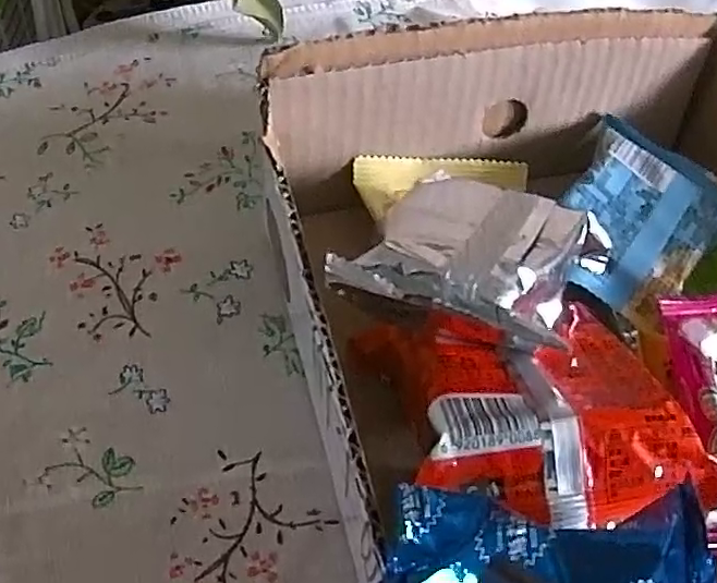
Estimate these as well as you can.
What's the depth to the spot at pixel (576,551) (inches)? about 6.0 in
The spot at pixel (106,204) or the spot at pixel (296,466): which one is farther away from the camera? the spot at pixel (106,204)
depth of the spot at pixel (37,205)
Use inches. about 13.0 in
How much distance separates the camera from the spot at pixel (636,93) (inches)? about 12.1 in
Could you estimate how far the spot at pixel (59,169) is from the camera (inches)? about 13.5 in
